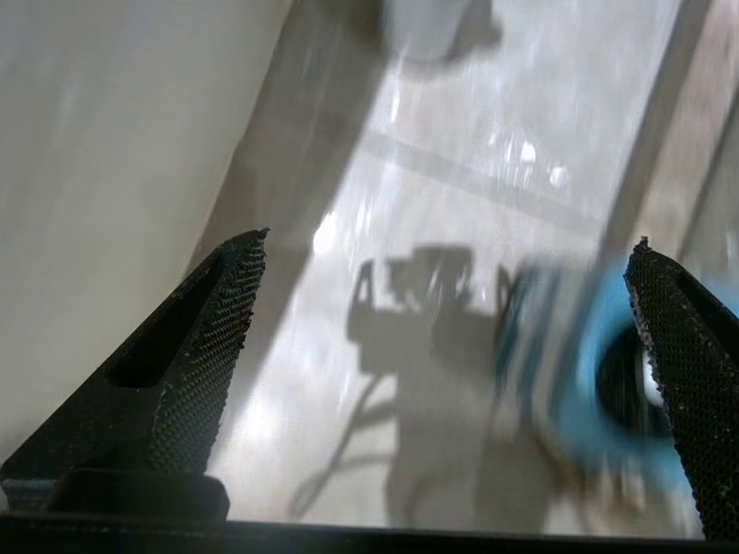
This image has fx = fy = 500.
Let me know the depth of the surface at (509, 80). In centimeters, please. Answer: 37.9 cm
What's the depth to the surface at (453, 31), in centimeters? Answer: 38.5 cm
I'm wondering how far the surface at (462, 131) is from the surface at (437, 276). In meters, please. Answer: 0.116 m
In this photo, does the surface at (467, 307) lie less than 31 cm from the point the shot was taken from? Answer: no
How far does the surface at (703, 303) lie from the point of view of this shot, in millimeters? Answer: 94 mm
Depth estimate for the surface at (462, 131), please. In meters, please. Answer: 0.385 m
